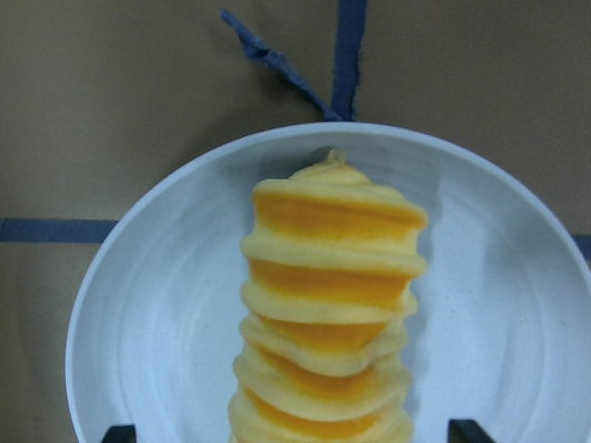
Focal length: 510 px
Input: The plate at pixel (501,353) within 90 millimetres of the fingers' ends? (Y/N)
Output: N
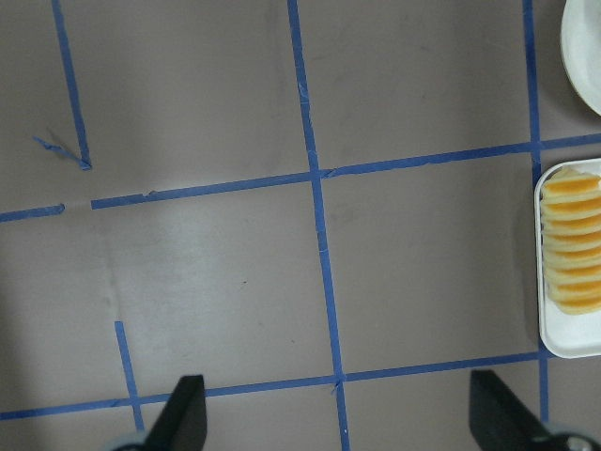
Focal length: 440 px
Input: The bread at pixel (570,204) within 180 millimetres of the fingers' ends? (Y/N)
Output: N
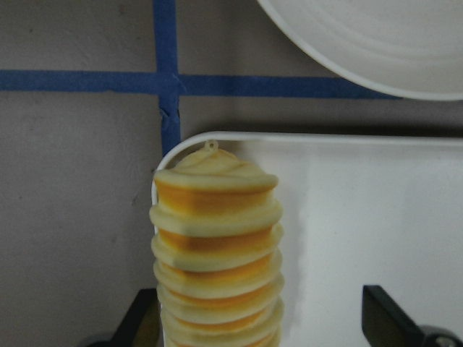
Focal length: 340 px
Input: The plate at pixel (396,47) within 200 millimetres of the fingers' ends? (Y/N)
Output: Y
